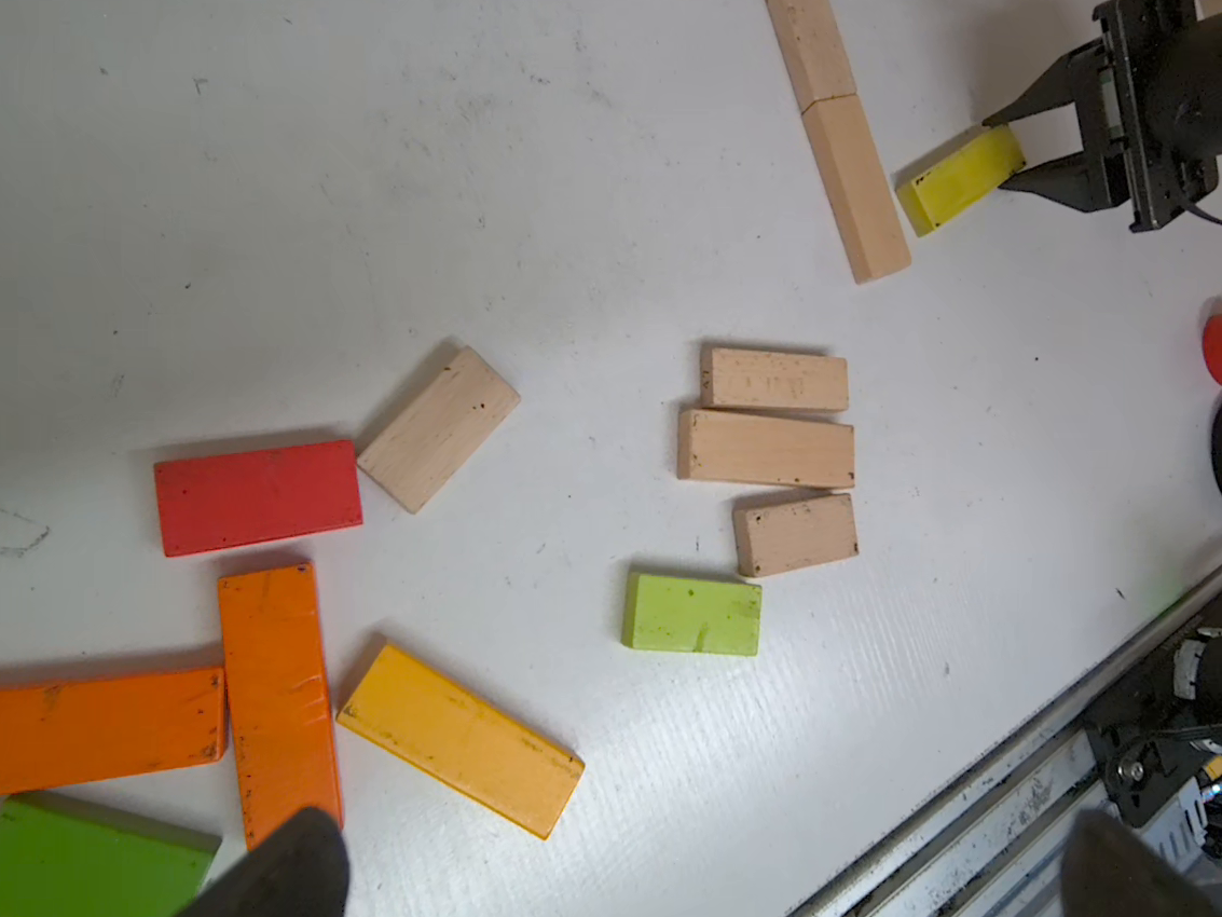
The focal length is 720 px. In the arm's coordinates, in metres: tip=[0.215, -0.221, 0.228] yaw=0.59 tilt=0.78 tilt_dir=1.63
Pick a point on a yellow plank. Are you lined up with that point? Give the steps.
Yellow plank: at (410, 708)
Going straight down, the gripper lands at: (465, 671)
Error right in the image ≈ -0.020 m
Error up in the image ≈ -0.010 m
Image right, in the arm's axes = (cos(yaw), sin(yaw)) = (cos(0.59), sin(0.59)) = (0.831, 0.556)
Image up, in the arm's axes = (-sin(yaw), cos(yaw)) = (-0.556, 0.831)
Move = error right × image right + error up × image up = -0.020 × (0.831, 0.556) + (-0.010) × (-0.556, 0.831) = (-0.011, -0.019) m
Goal = tip + move = (0.215, -0.221) + (-0.011, -0.019) = (0.204, -0.240) m
Length of the move = √((-0.011)² + (-0.019)²) = 0.022 m
Lined up (within 0.02 m)? 0.022 ≥ 0.02, so no
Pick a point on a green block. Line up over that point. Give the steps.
Green block: at (79, 870)
Going straight down, the gripper lands at: (465, 671)
Error right in the image ≈ -0.112 m
Error up in the image ≈ -0.048 m
Image right, in the arm's axes = (cos(yaw), sin(yaw)) = (cos(0.59), sin(0.59)) = (0.831, 0.556)
Image up, in the arm's axes = (-sin(yaw), cos(yaw)) = (-0.556, 0.831)
Move = error right × image right + error up × image up = -0.112 × (0.831, 0.556) + (-0.048) × (-0.556, 0.831) = (-0.066, -0.102) m
Goal = tip + move = (0.215, -0.221) + (-0.066, -0.102) = (0.149, -0.323) m
Length of the move = √((-0.066)² + (-0.102)²) = 0.121 m
Lined up before moving (within 0.02 m)? 0.121 ≥ 0.02, so no
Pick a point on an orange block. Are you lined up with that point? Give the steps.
Orange block: at (266, 600)
Going straight down, the gripper lands at: (465, 671)
Error right in the image ≈ -0.068 m
Error up in the image ≈ 0.026 m
Image right, in the arm's axes = (cos(yaw), sin(yaw)) = (cos(0.59), sin(0.59)) = (0.831, 0.556)
Image up, in the arm's axes = (-sin(yaw), cos(yaw)) = (-0.556, 0.831)
Move = error right × image right + error up × image up = -0.068 × (0.831, 0.556) + 0.026 × (-0.556, 0.831) = (-0.071, -0.016) m
Goal = tip + move = (0.215, -0.221) + (-0.071, -0.016) = (0.144, -0.237) m
Length of the move = √((-0.071)² + (-0.016)²) = 0.073 m
Lined up (within 0.02 m)? 0.073 ≥ 0.02, so no
